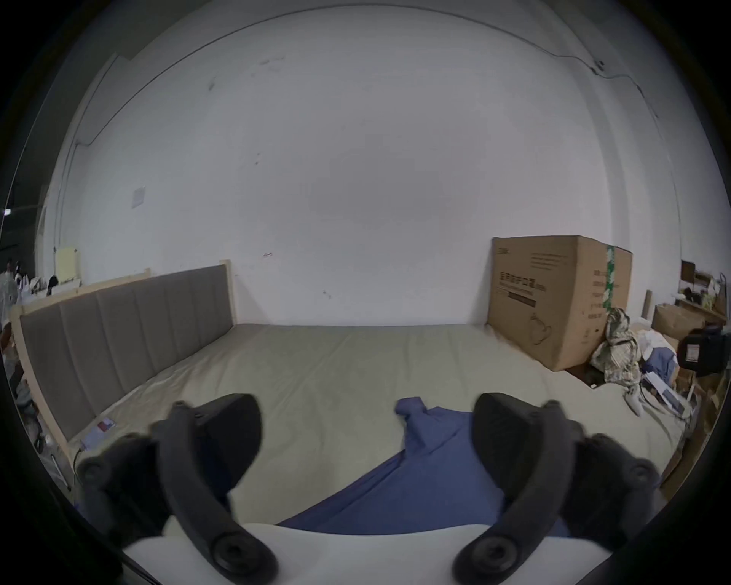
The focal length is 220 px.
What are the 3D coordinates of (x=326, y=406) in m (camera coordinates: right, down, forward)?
(-0.102, 0.294, 0.504)

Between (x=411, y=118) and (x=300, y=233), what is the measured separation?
2.914 ft

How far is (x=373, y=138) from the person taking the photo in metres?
0.949

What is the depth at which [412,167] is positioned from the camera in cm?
98.0

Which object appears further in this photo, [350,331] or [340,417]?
[350,331]

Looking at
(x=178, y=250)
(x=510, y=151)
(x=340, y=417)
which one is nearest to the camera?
(x=340, y=417)

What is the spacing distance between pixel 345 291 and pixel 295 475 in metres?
0.902

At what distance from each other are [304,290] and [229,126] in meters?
1.218

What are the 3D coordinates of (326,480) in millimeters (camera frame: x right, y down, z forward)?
(-71, 338, 289)

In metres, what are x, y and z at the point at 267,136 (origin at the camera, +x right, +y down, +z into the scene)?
(-0.573, -0.907, 0.950)

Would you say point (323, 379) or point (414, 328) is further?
point (414, 328)

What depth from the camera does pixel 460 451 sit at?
337 mm

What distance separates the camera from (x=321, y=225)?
1059 millimetres

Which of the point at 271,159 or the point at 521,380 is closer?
the point at 521,380

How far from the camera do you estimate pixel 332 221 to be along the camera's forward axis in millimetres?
1054

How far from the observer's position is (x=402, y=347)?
0.857m

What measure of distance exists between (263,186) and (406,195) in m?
0.780

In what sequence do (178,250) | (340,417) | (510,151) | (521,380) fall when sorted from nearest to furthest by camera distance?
(340,417), (521,380), (510,151), (178,250)

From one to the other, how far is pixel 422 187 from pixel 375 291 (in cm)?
59.9

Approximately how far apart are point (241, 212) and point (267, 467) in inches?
47.77

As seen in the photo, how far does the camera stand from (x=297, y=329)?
1082mm

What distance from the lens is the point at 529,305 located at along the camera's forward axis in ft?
2.472

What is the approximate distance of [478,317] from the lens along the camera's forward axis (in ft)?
3.748
